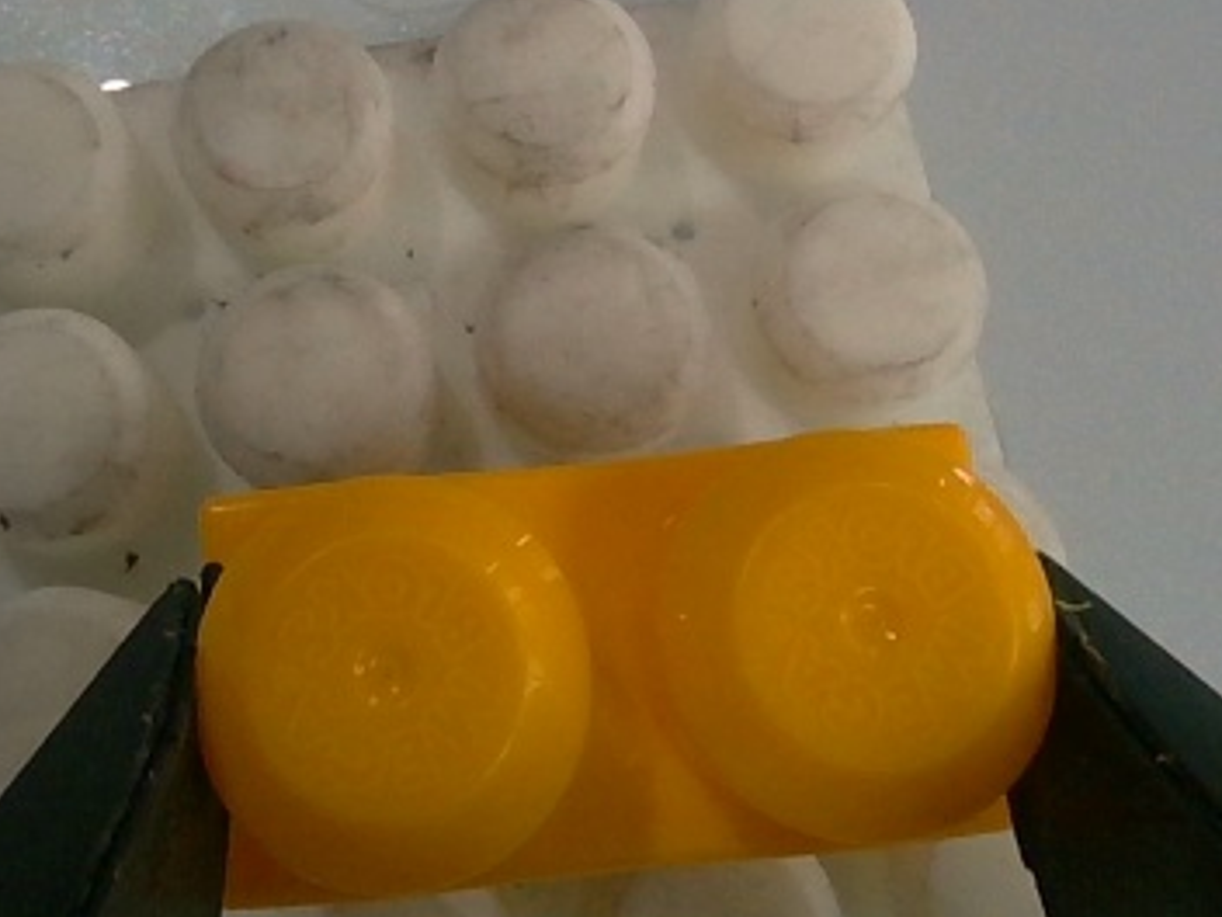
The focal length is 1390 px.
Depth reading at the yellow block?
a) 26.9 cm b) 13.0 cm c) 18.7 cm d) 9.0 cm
d) 9.0 cm
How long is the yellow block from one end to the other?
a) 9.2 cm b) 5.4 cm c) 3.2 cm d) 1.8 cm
b) 5.4 cm
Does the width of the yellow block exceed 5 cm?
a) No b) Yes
a) No
